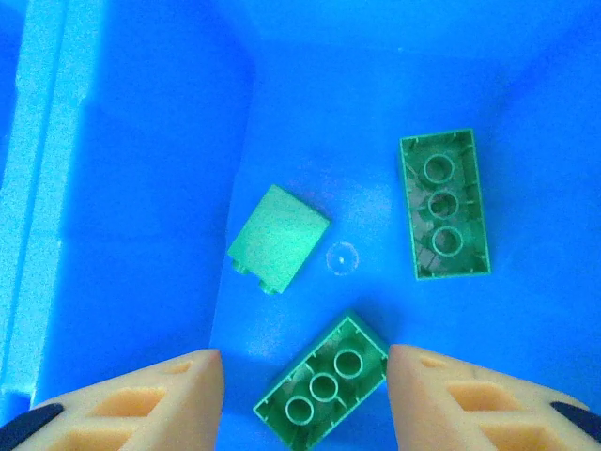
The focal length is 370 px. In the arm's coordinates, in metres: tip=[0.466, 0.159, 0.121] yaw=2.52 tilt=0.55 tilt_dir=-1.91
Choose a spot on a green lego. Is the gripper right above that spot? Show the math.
Green lego: pixel (339, 373)
Spot straight below the gripper: (335, 310)
Gap right in the picture ≈ 0.003 m
Gap up in the picture ≈ -0.025 m
Picture right, in the arm's axes = (cos(yaw), sin(yaw)) = (cos(2.52), sin(2.52)) = (-0.813, 0.582)
Picture up, in the arm's axes = (-sin(yaw), cos(yaw)) = (-0.582, -0.813)
Move = gap right × picture right + gap up × picture up = 0.003 × (-0.813, 0.582) + (-0.025) × (-0.582, -0.813) = (0.012, 0.022) m
Target = tip + move = (0.466, 0.159) + (0.012, 0.022) = (0.478, 0.181) m
Length of the move = √(0.012² + 0.022²) = 0.025 m
Lined up (within 0.02 m)? 0.025 ≥ 0.02, so no
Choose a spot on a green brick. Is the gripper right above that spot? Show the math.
Green brick: pixel (439, 164)
Spot straight below the gripper: (335, 310)
Gap right in the picture ≈ 0.051 m
Gap up in the picture ≈ 0.068 m
Picture right, in the arm's axes = (cos(yaw), sin(yaw)) = (cos(2.52), sin(2.52)) = (-0.813, 0.582)
Picture up, in the arm's axes = (-sin(yaw), cos(yaw)) = (-0.582, -0.813)
Move = gap right × picture right + gap up × picture up = 0.051 × (-0.813, 0.582) + 0.068 × (-0.582, -0.813) = (-0.081, -0.026) m
Target = tip + move = (0.466, 0.159) + (-0.081, -0.026) = (0.385, 0.133) m
Length of the move = √((-0.081)² + (-0.026)²) = 0.085 m
Lined up (within 0.02 m)? 0.085 ≥ 0.02, so no
